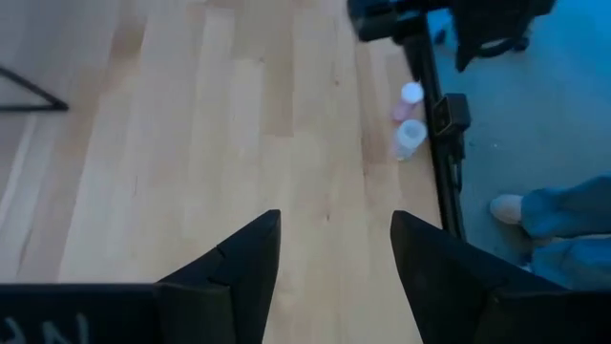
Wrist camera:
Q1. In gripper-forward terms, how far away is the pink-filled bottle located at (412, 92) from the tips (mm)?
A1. 297 mm.

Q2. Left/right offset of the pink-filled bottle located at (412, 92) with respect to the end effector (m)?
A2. 0.118 m right.

